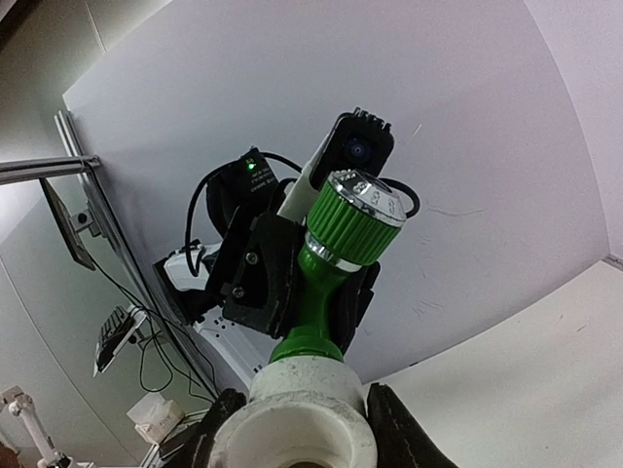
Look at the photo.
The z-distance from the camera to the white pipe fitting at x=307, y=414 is 71 mm.
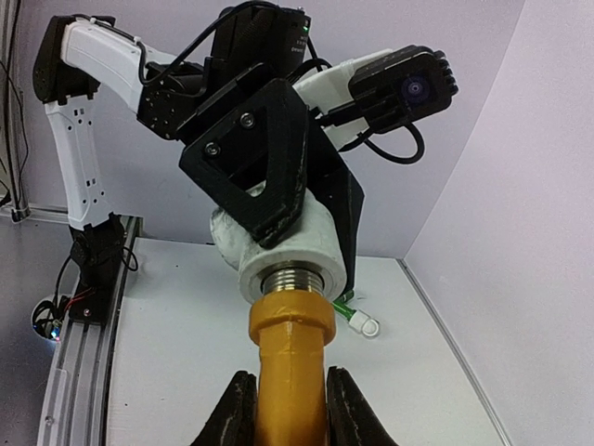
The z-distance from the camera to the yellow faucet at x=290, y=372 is 77 mm.
